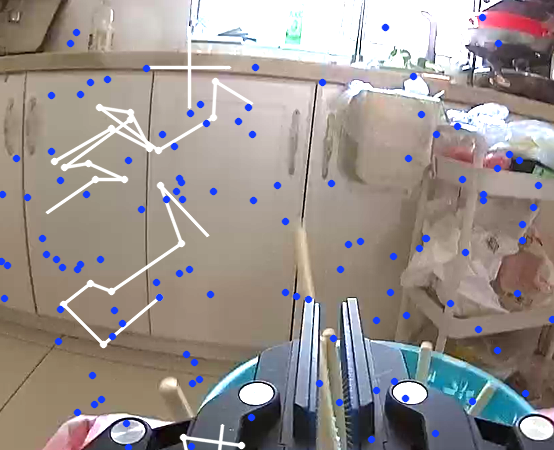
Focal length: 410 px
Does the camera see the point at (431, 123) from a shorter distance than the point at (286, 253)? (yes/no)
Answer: Yes.
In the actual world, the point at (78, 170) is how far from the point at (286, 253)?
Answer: 55.0 cm.
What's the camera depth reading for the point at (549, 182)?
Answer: 63.6 cm.
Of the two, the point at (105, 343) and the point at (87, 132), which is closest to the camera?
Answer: The point at (87, 132).
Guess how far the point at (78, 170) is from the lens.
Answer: 93.5 cm.
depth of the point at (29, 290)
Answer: 104.0 cm.
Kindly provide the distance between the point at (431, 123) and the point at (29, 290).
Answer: 112.9 cm.
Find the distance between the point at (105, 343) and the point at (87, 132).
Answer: 58.1 cm.
